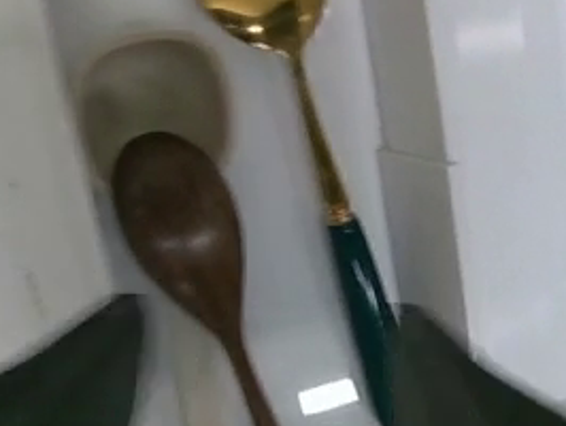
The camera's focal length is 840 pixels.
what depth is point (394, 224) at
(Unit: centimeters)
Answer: 27.6
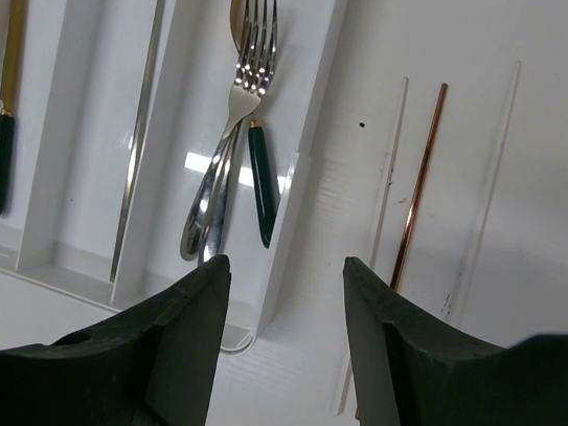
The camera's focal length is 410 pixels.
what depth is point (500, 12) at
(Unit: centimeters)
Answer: 24.4
